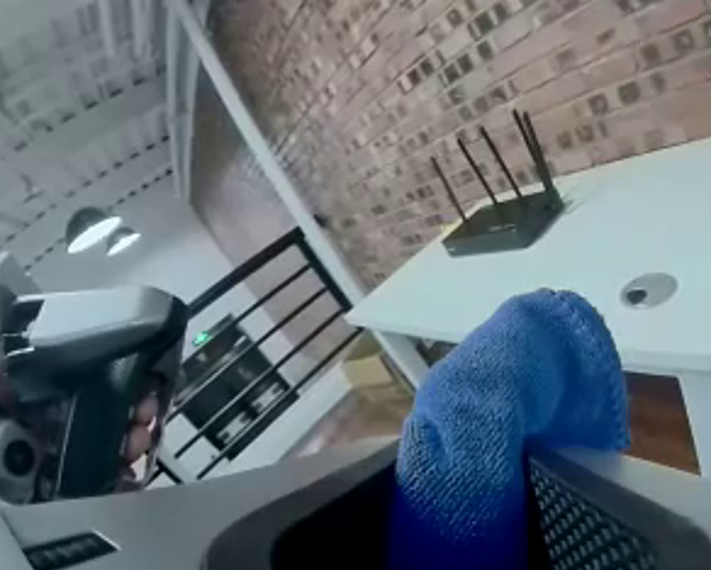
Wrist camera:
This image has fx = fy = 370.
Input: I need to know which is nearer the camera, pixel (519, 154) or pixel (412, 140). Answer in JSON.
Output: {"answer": "pixel (519, 154)"}
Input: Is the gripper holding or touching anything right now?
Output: Yes, it looks like it has a blue knitted fabric item between its jaws.
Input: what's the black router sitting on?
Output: the white table
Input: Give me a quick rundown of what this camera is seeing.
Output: The view is tilted, showing a white table with a black router against a brick wall, and a blue knitted fabric item close to the camera. To the left there's a hand holding a grey and black device, with a black railing and hanging lamps further back.
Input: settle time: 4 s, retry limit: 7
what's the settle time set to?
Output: 4 s
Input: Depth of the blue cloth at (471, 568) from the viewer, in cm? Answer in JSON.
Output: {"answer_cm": 7.7}
